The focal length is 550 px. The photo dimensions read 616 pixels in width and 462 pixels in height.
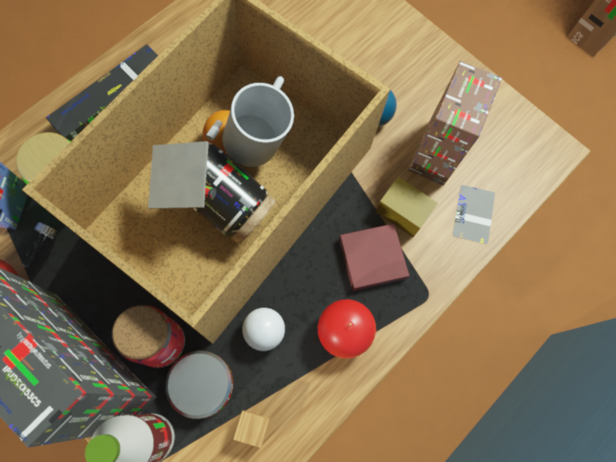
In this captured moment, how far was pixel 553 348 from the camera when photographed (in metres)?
1.356

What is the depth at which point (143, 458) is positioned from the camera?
0.577 m

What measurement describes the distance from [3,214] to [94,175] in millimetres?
149

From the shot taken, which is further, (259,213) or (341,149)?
(259,213)

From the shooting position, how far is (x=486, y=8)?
1.775 m

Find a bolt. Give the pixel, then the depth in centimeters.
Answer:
(38,242), 77.2 centimeters

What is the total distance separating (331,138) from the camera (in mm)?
856

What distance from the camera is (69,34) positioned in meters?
1.683

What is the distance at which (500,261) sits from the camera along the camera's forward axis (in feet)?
4.979

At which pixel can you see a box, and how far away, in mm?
[373, 257], 781 mm

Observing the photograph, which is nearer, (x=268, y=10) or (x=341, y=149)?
(x=341, y=149)

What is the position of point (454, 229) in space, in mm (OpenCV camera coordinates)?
(221, -3, 821)

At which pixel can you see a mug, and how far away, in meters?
(258, 121), 0.793 meters

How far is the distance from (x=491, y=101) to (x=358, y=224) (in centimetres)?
25.2

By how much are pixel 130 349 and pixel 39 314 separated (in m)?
0.108

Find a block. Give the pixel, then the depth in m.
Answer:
(252,429), 0.691 m

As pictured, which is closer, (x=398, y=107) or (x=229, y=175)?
(x=229, y=175)

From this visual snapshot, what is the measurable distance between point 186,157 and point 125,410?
0.316 metres

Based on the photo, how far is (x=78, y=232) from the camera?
621 mm

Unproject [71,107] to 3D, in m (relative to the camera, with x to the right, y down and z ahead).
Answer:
(-0.354, -0.185, 0.816)

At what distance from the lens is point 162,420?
69.4cm
